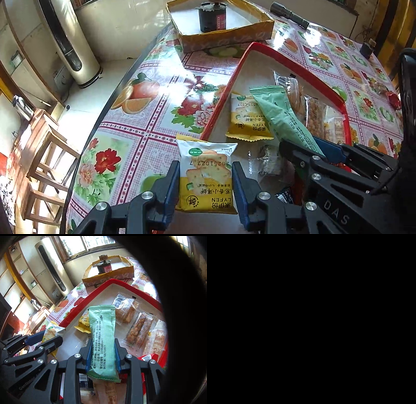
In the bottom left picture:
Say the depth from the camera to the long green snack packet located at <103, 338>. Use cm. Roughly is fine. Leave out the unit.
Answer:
10
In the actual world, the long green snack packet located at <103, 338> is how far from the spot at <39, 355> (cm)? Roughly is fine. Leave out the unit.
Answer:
9
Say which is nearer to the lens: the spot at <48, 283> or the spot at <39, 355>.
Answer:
spot at <39, 355>
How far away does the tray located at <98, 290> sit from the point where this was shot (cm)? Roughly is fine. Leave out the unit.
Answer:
18
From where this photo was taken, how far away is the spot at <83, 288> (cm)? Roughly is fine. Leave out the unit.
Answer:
27
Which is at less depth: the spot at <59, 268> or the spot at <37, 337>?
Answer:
spot at <37, 337>
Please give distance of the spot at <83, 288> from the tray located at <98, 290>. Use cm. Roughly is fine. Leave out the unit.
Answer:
12
